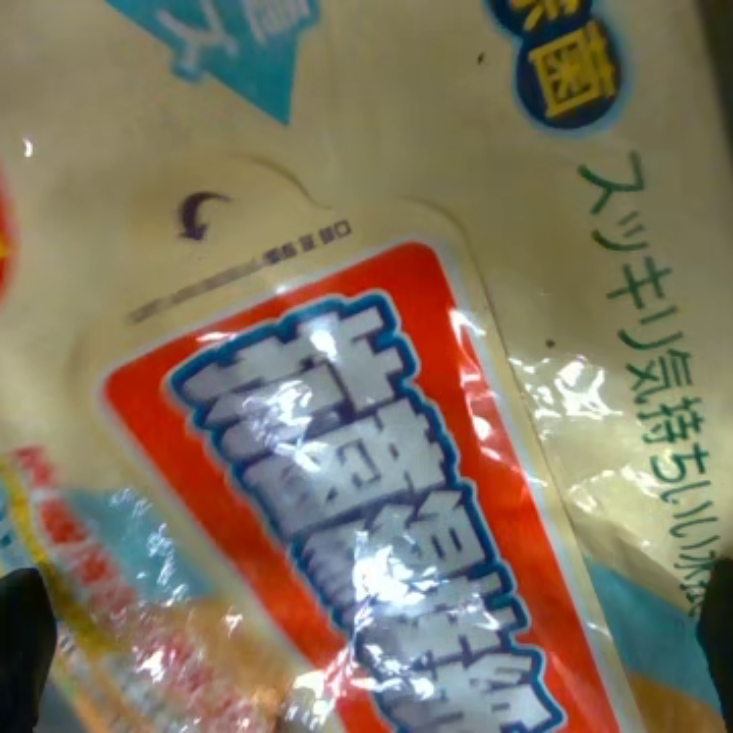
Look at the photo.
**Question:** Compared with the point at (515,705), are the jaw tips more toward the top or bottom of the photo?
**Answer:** top

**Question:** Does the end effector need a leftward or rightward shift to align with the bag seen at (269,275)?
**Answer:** left

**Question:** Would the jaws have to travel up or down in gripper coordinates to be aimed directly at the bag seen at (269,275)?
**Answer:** up

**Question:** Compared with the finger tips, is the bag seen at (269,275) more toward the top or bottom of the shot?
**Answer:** top

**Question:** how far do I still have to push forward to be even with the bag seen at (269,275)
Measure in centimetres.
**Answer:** 0.6

